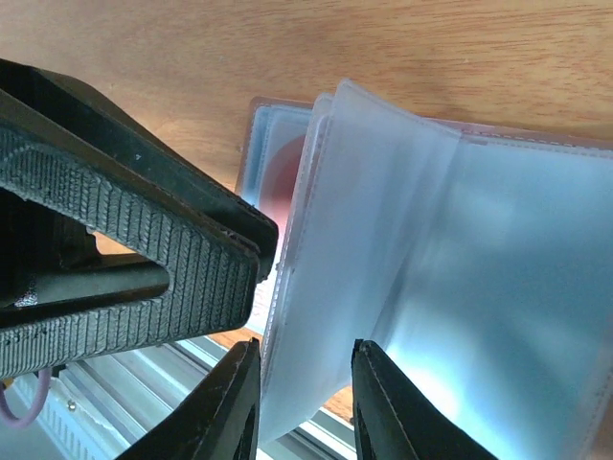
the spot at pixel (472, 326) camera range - 12.2 cm
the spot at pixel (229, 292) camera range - 6.8 cm
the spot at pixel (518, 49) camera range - 11.1 cm
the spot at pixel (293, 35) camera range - 15.8 cm
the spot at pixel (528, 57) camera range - 11.0 cm
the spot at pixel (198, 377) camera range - 21.5 cm
